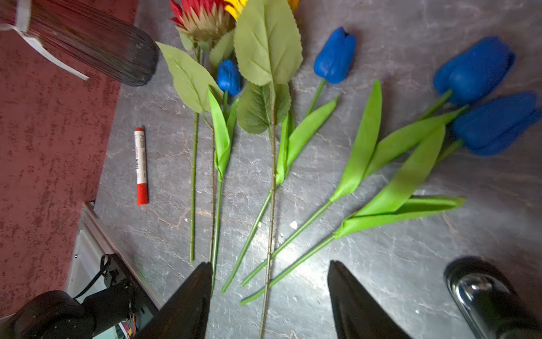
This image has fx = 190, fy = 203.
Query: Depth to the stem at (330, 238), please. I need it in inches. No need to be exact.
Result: 8 inches.
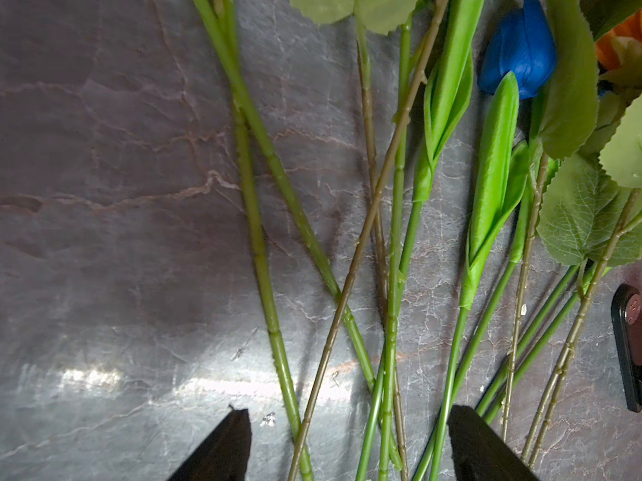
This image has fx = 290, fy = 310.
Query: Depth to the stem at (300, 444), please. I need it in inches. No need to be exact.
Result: 6 inches.
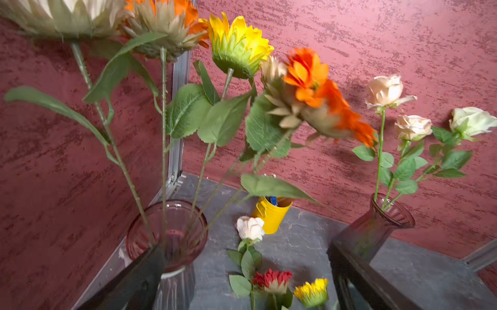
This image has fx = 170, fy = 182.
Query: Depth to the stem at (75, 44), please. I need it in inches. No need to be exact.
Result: 6 inches.
